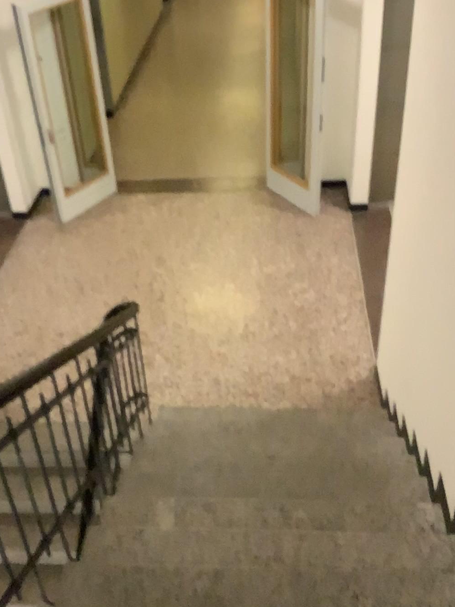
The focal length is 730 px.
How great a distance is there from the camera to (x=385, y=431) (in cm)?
464

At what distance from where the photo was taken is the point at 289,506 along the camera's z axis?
346 centimetres

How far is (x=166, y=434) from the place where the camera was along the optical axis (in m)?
4.69

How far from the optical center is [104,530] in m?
3.21

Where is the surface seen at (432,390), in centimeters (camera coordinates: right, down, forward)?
(93, 40, 335)

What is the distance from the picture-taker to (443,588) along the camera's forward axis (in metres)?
2.66

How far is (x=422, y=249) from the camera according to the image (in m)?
3.62

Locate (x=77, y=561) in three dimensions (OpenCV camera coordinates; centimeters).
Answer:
(-61, 105, 289)

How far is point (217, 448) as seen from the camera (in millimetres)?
4386

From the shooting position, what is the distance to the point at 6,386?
226cm

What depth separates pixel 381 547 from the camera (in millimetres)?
3011

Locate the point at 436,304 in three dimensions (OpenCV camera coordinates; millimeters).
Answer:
(930, 8, 3305)
